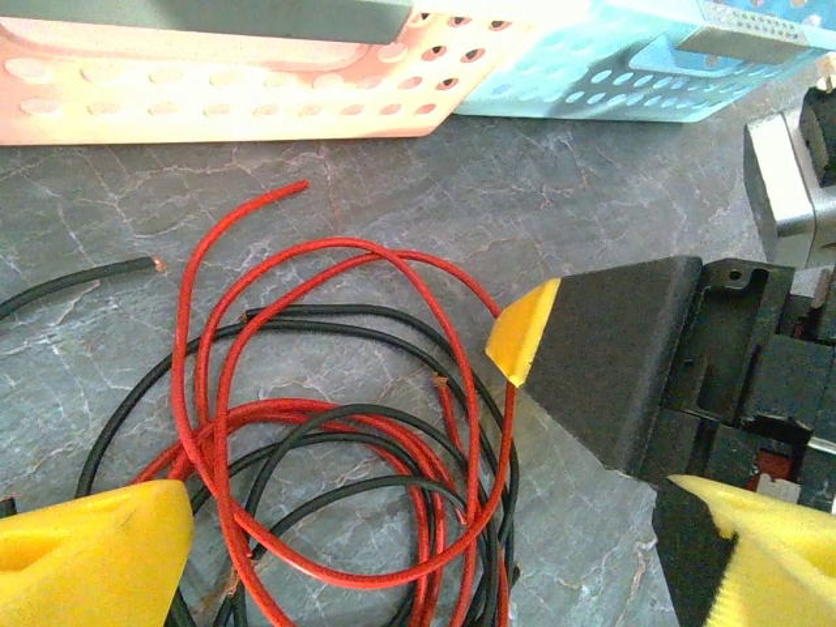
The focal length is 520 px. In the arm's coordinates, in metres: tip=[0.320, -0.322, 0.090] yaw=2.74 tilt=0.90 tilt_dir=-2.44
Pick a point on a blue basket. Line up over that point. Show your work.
Blue basket: at (674, 62)
Spot straight below the gripper: (307, 498)
Gap right in the picture ~ 0.128 m
Gap up in the picture ~ 0.169 m
Picture right, in the arm's axes = (cos(yaw), sin(yaw)) = (cos(2.74), sin(2.74)) = (-0.920, 0.391)
Picture up, in the arm's axes = (-sin(yaw), cos(yaw)) = (-0.391, -0.920)
Move = gap right * picture right + gap up * picture up = 0.128 * (-0.920, 0.391) + 0.169 * (-0.391, -0.920) = (-0.184, -0.105) m
Target = tip + move = (0.320, -0.322) + (-0.184, -0.105) = (0.136, -0.427) m
Length of the move = sqrt((-0.184)**2 + (-0.105)**2) = 0.212 m
Lined up before the move (within 0.02 m)? 0.212 >= 0.02, so no
